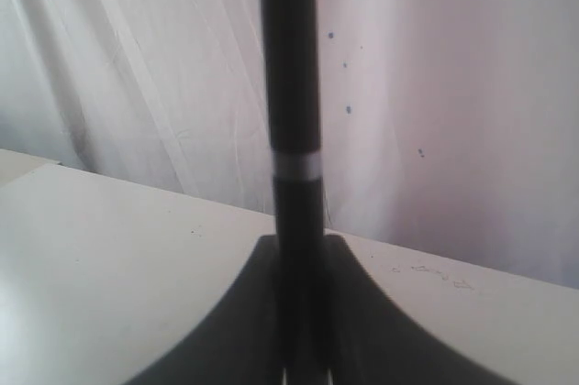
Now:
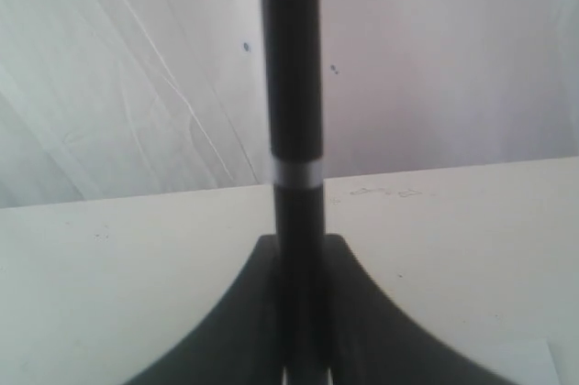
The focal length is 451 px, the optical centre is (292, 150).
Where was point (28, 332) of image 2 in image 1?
[128, 303]
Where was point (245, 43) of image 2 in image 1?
[348, 106]
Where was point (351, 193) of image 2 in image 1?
[411, 267]
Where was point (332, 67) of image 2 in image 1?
[419, 151]
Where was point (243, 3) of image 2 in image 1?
[356, 76]
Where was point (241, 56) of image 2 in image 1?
[343, 116]
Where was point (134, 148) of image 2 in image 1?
[232, 159]
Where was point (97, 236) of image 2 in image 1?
[191, 234]
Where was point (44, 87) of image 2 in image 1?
[173, 91]
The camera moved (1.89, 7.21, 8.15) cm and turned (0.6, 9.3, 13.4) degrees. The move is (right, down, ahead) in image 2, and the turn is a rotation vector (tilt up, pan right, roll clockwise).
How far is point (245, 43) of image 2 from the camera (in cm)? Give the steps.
Match in image 1: (348, 106)
Lens distortion: small
Corrected for the turn = (348, 106) rotated by (-0.6, -9.3, -13.4) degrees = (264, 108)
Parallax in y = 108 − 43 = 65 px
Pixels from centre = 108 − 150 = -42 px
Depth = (focal length × move down − pixels from centre × move ahead) ÷ parallax = (451 × 7.21 − (-42) × 8.15) ÷ 65 = (3251.71 − (-342.3)) ÷ 65 = 3594.01 ÷ 65 = 55.3 cm
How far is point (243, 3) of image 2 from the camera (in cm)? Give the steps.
Match in image 1: (356, 76)
Lens distortion: small
Corrected for the turn = (356, 76) rotated by (-0.6, -9.3, -13.4) degrees = (265, 77)
Parallax in y = 77 − 3 = 74 px
Pixels from centre = 77 − 150 = -73 px
Depth = (focal length × move down − pixels from centre × move ahead) ÷ parallax = (451 × 7.21 − (-73) × 8.15) ÷ 74 = (3251.71 − (-594.95)) ÷ 74 = 3846.66 ÷ 74 = 52.0 cm
